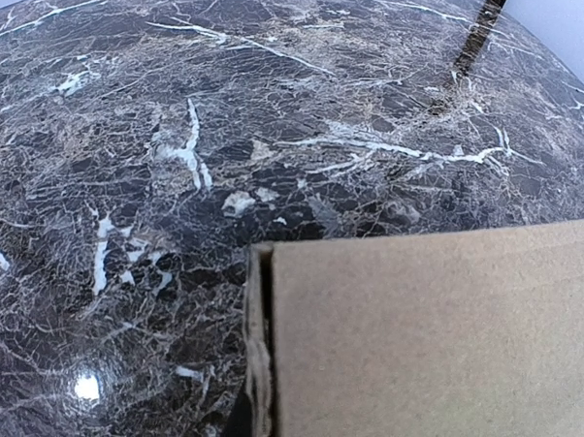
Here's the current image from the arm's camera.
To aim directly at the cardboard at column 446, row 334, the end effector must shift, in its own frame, down.
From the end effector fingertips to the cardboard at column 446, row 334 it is 0.102 m.
